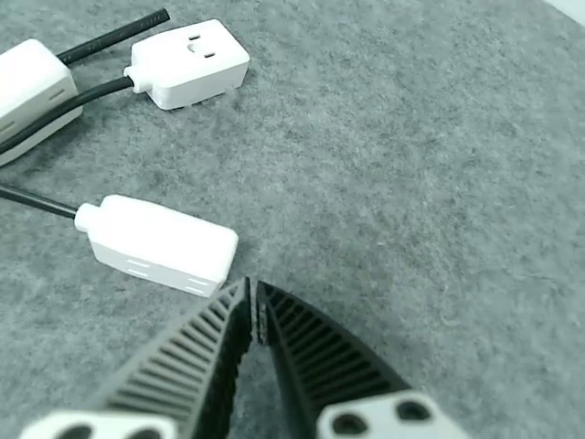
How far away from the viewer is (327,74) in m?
0.24

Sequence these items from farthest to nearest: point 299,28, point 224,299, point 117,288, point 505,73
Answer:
point 505,73, point 299,28, point 117,288, point 224,299

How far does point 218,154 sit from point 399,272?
10.7 cm

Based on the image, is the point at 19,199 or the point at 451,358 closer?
the point at 19,199

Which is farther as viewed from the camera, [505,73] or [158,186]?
[505,73]

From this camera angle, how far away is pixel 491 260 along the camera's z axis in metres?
0.23

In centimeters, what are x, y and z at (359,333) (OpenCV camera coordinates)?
(3.1, 5.1, 18.7)

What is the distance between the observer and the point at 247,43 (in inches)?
9.09

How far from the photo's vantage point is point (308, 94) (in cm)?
23.1

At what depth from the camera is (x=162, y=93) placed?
0.601ft

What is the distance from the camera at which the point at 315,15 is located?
0.26 meters

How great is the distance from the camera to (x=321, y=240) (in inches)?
7.83

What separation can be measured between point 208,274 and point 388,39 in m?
0.21

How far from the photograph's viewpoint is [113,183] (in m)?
0.18

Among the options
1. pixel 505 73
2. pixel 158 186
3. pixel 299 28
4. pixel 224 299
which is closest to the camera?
pixel 224 299

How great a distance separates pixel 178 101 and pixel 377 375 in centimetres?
15.4

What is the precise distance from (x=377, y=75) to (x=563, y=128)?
14.9 cm

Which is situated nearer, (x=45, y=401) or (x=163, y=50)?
(x=45, y=401)

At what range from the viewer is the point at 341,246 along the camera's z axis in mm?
201

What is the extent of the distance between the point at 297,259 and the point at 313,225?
0.066 feet

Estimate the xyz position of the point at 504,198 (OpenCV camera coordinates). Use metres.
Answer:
(0.128, -0.014, 0.249)

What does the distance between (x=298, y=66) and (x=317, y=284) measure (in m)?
0.13

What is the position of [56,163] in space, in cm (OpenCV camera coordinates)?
(-9.8, -2.4, 17.2)
